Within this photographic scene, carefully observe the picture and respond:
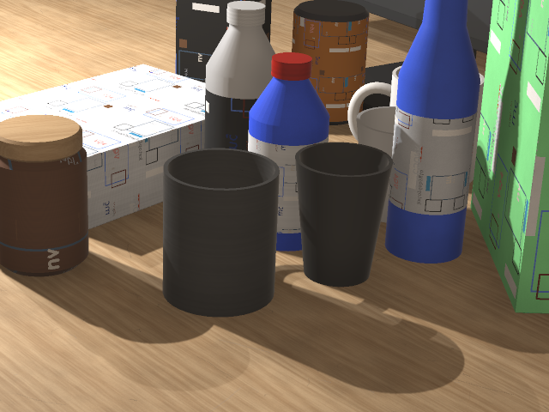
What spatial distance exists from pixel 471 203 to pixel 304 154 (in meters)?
0.202

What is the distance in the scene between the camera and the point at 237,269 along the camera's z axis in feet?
2.720

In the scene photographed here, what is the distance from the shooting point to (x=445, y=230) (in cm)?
92.5

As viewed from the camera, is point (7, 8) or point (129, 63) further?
point (7, 8)

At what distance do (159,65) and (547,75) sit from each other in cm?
66.7

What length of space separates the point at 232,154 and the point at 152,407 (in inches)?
8.48

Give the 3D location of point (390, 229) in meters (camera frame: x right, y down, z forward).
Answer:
(0.089, 0.018, 0.943)

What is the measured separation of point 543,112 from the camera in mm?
806

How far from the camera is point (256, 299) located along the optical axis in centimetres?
84.8

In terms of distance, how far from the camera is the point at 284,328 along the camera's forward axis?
830 mm

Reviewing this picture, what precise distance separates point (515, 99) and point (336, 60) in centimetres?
33.5

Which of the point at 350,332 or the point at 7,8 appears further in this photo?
the point at 7,8

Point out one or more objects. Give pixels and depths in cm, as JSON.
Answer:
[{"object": "can", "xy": [333, 51], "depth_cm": 118.4}, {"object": "cup", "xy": [340, 209], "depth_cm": 85.9}]

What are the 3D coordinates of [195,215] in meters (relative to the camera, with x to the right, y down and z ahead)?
(-0.052, 0.006, 0.815)

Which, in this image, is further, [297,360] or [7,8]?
[7,8]

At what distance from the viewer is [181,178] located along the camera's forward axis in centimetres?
86.8

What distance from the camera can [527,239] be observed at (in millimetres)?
841

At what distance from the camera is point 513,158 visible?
2.893 feet
